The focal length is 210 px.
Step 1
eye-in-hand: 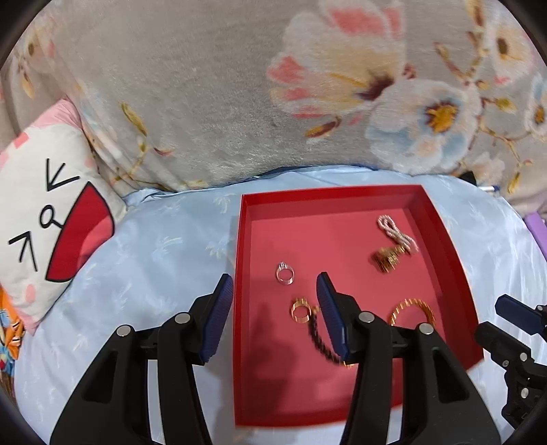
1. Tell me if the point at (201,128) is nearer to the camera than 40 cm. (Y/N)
Y
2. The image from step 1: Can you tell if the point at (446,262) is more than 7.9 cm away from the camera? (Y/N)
Y
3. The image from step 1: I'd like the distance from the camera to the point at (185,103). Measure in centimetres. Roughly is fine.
Looks like 24 cm.
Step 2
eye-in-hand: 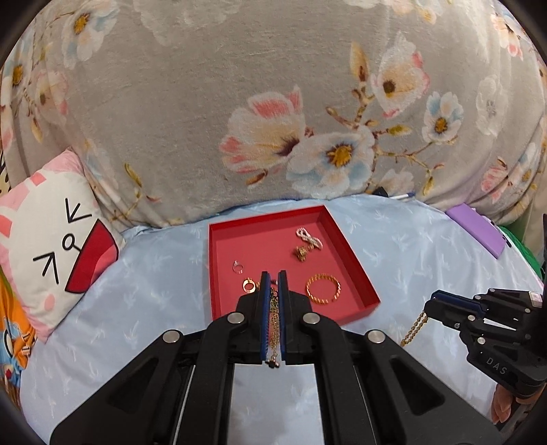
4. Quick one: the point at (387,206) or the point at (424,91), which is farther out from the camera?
The point at (387,206) is further away.
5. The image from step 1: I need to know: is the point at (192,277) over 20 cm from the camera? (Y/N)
Y
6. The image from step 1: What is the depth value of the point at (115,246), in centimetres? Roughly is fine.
I'd say 27 cm.
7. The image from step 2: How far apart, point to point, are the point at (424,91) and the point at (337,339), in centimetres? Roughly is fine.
54 cm or so.
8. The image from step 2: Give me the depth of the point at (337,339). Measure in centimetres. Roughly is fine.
That's 6 cm.
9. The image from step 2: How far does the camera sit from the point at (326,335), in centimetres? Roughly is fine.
About 6 cm from the camera.
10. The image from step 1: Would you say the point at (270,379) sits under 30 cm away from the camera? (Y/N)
Y
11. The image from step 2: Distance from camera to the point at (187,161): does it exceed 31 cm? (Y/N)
Y
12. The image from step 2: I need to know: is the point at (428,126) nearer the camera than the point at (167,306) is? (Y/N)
N
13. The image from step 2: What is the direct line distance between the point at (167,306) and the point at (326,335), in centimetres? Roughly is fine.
My estimate is 35 cm.
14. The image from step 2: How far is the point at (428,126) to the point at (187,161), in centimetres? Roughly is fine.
59 cm or so.
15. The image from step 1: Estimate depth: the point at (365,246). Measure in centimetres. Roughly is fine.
The camera is 24 cm from the point at (365,246).
